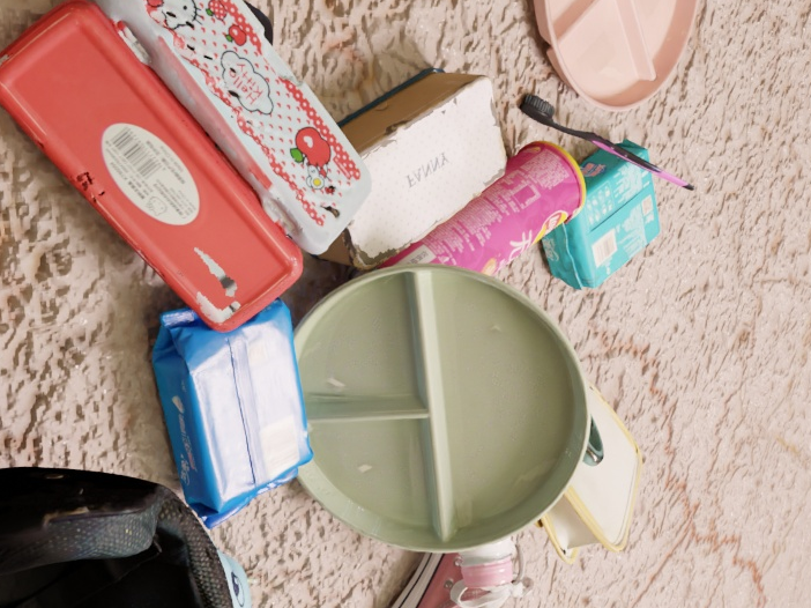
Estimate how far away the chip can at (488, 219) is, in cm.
82.9
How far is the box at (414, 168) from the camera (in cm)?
76.8
